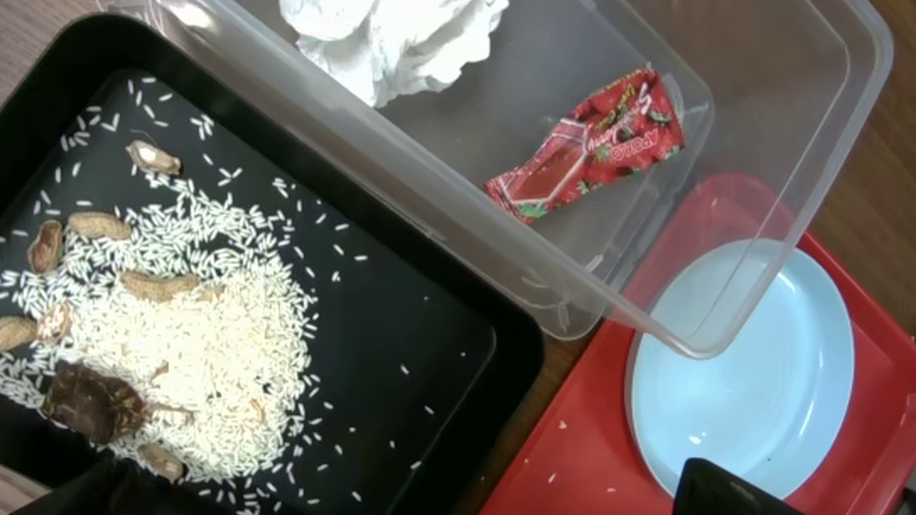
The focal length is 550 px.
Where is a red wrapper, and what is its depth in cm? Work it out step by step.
Location: (618, 134)
Edges: (564, 118), (598, 186)
Size in the image = √((598 - 564)² + (186 - 118)²) = 76 px
Real size ≈ 4.3 cm
Depth = focal length × real size / size in the image = 550 × 4.3 / 76 = 31.1 cm
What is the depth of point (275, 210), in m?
0.285
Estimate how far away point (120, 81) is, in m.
0.261
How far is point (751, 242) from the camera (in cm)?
25.6
